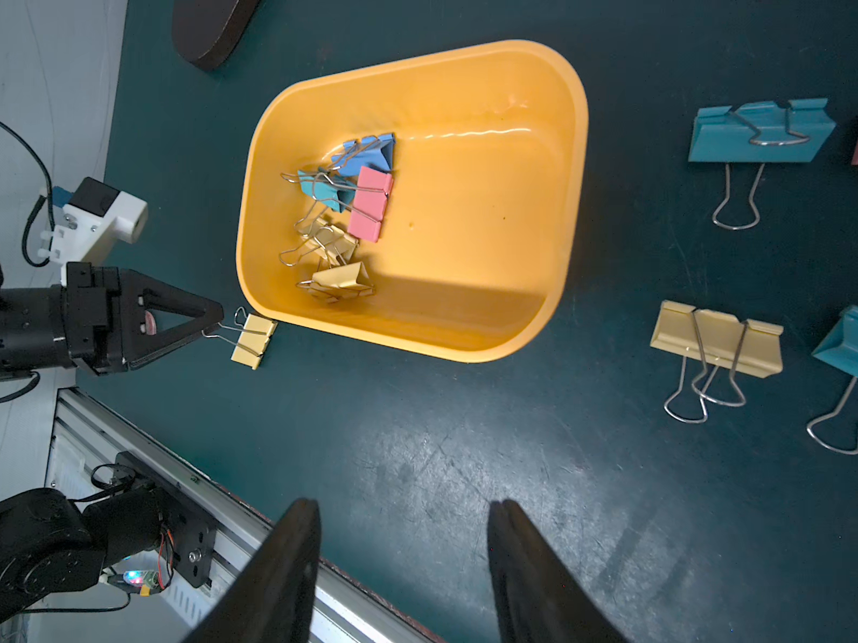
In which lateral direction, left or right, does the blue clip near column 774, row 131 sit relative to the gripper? Confirmed: right.
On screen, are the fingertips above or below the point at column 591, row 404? In the photo, the fingertips are below the point at column 591, row 404.
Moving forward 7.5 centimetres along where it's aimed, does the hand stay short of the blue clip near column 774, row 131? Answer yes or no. yes
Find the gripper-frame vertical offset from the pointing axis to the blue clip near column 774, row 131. Move the gripper 8.4 centimetres up.
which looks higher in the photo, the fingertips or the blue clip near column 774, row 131 In the photo, the blue clip near column 774, row 131 appears higher than the fingertips.
